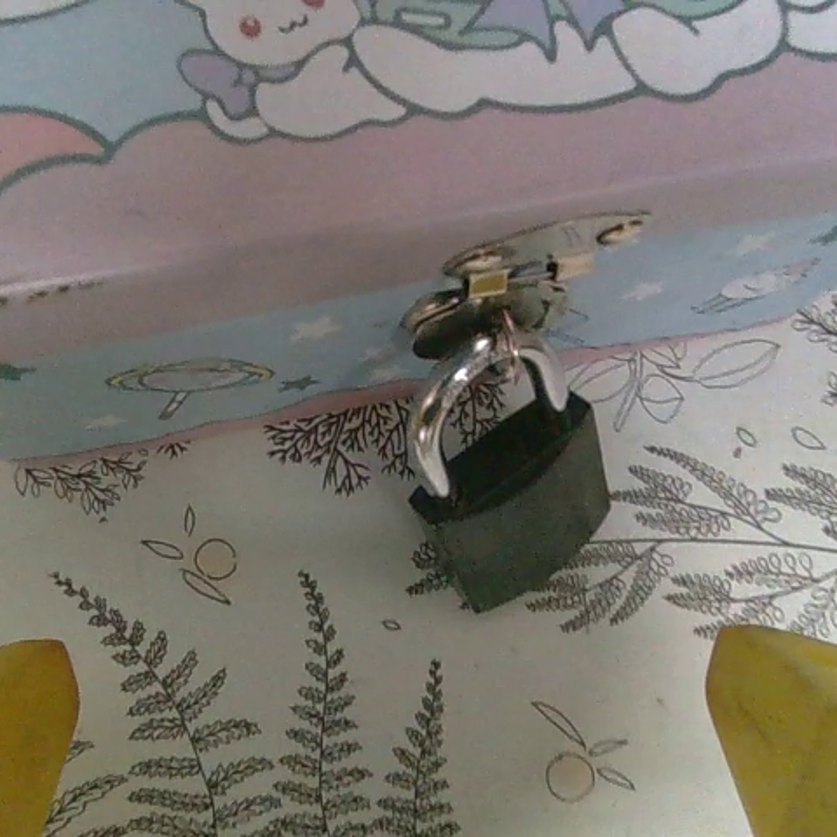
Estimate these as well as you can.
> Please give the horizontal and the vertical move that line up the jaws with the pale blue cartoon tin at (335, 173). (Unit: cm)
left by 0.5; up by 6.5
> Please give the horizontal and the vertical move that line up the jaws with the small black padlock at (522, 496). (Unit: cm)
right by 1.9; up by 1.8
> Need depth of the small black padlock at (522, 496) from the camera. (Unit: cm) Digits only.
10.0
> Please tell me the depth of the pale blue cartoon tin at (335, 173) as seen from the camera. (Unit: cm) Digits only.
5.9
